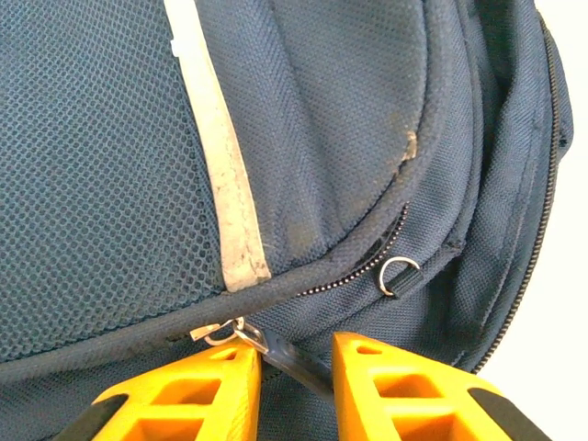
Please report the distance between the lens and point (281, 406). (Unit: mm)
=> approx. 107 mm
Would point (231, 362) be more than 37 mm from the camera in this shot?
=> yes
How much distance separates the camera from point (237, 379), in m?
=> approx. 0.069 m
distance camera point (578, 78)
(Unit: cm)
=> approx. 22.6 cm
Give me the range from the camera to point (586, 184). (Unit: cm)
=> approx. 19.9 cm
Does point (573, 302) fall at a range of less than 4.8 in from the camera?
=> no
